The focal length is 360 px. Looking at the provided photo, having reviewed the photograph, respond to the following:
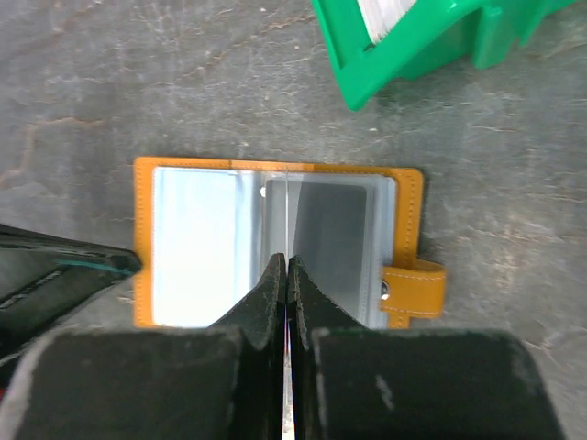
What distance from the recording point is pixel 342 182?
161 mm

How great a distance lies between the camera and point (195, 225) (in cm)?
20.2

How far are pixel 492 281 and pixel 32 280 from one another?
8.76 inches

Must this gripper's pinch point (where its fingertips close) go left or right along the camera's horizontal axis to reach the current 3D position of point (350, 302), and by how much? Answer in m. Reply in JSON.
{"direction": "right", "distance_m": 0.029}

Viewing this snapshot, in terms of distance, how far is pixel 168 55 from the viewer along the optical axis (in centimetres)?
21.5

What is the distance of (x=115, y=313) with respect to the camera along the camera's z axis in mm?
257

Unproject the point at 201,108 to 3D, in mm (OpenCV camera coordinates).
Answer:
(-53, -66, 210)

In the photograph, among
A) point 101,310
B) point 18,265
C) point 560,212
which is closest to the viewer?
point 560,212

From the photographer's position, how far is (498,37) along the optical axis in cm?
10.8

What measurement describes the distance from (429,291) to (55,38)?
29.4cm

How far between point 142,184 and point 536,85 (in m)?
0.202

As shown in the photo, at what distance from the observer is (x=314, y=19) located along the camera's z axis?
0.178 metres

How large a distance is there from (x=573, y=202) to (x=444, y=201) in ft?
0.160

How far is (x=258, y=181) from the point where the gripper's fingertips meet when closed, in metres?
0.058

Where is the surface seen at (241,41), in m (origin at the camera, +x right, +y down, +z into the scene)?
(-0.027, -0.098, 0.195)

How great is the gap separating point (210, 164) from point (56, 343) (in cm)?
17.8

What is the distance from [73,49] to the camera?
0.246m

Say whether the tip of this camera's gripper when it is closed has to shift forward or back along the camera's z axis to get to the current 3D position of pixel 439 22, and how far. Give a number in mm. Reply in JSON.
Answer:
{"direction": "back", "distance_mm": 58}

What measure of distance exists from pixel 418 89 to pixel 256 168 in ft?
0.293

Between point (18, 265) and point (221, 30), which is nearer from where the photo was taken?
point (18, 265)

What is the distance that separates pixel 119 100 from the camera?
23.4 cm

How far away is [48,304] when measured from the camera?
187mm

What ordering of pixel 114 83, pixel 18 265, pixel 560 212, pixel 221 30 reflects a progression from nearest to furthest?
pixel 560 212, pixel 18 265, pixel 221 30, pixel 114 83

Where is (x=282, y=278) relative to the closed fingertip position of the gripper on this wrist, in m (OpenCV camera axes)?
(-0.001, 0.001, -0.033)

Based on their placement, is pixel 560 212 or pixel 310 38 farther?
pixel 310 38

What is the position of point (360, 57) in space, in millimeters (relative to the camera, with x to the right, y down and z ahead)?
(24, -57, 125)

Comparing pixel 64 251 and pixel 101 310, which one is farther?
pixel 101 310
